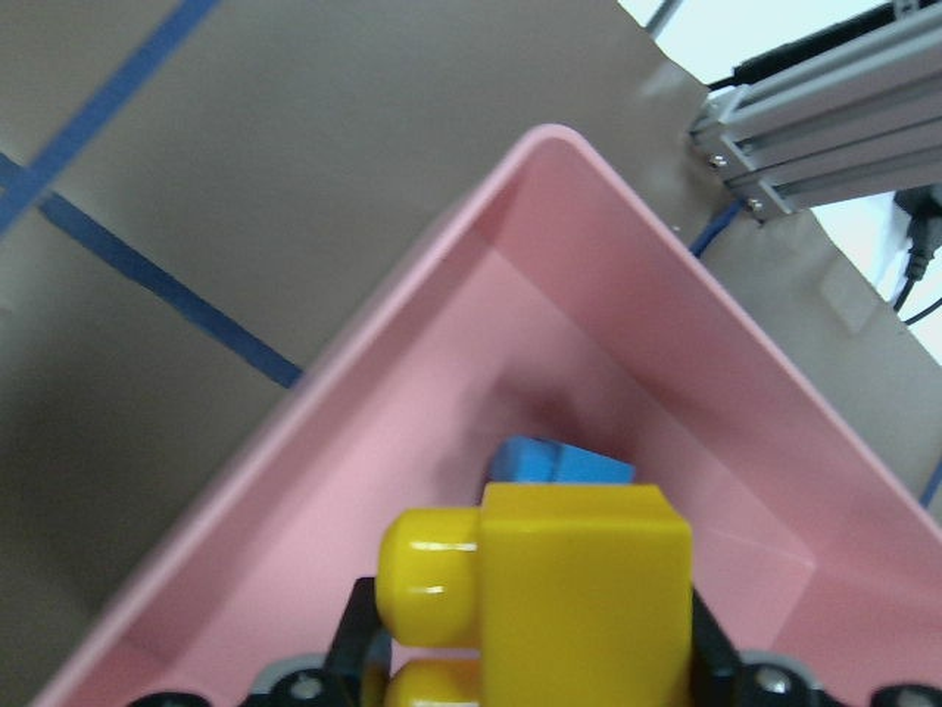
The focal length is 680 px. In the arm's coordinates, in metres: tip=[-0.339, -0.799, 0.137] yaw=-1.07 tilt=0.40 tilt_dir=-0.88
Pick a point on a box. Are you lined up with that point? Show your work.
Box: at (548, 312)
Where the gripper would land: (527, 601)
Offset right in the image ≈ 0.078 m
Offset up in the image ≈ 0.071 m
Image right, in the arm's axes = (cos(yaw), sin(yaw)) = (cos(-1.07), sin(-1.07)) = (0.480, -0.877)
Image up, in the arm's axes = (-sin(yaw), cos(yaw)) = (0.877, 0.480)
Move = offset right × image right + offset up × image up = 0.078 × (0.480, -0.877) + 0.071 × (0.877, 0.480) = (0.100, -0.034) m
New position = tip + move = (-0.339, -0.799) + (0.100, -0.034) = (-0.239, -0.833) m
Distance to move = √(0.100² + (-0.034)²) = 0.106 m
Lined up (within 0.02 m)? 0.106 ≥ 0.02, so no
